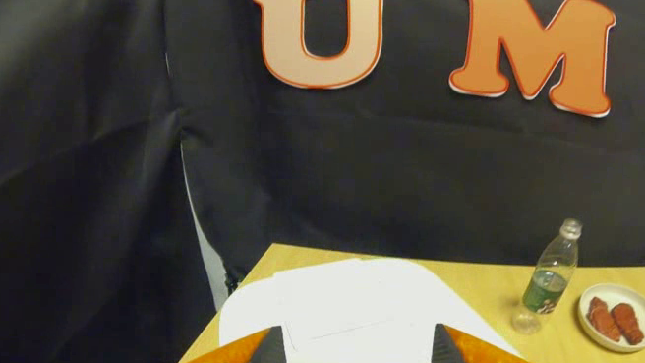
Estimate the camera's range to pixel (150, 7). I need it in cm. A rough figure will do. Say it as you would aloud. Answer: sixty centimetres
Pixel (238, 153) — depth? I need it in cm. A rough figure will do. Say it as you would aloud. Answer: seventy-six centimetres
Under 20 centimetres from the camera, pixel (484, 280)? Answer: no
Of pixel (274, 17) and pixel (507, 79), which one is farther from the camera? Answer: pixel (274, 17)
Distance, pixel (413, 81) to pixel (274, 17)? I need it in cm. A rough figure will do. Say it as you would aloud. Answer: thirty-two centimetres
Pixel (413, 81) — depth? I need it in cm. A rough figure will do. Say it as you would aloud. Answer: fifty-three centimetres
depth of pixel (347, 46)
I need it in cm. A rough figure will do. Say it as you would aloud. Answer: fifty-four centimetres
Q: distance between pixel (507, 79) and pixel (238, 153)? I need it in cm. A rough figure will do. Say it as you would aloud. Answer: sixty-three centimetres
